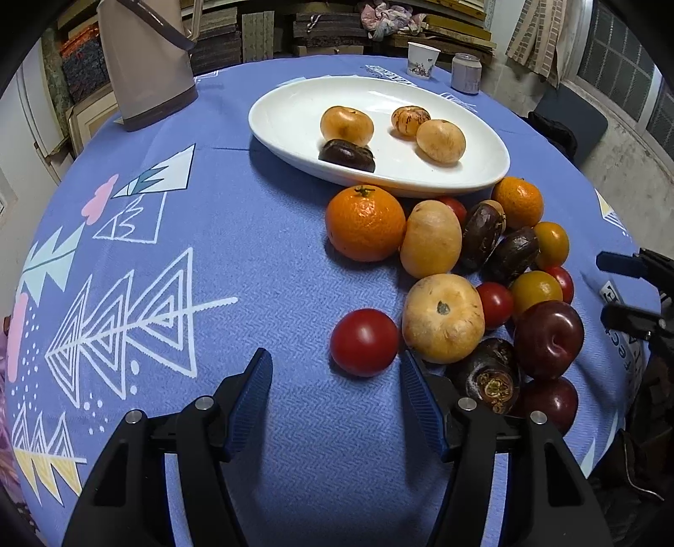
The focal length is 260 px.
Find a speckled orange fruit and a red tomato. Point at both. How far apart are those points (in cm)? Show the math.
Speckled orange fruit: pixel (363, 217), depth ≈ 12.8 cm
Red tomato: pixel (363, 341), depth ≈ 10.6 cm
Difference in the image plane ≈ 5.8 cm
Depth difference = 12.8 − 10.6 = 2.2 cm
Distance = √(difference in the image plane² + depth difference²) = √(5.8² + 2.2²) = 6.2 cm
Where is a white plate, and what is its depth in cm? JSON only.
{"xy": [284, 118], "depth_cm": 22.4}
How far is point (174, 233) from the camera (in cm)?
16.3
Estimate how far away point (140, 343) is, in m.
0.12
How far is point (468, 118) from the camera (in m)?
0.24
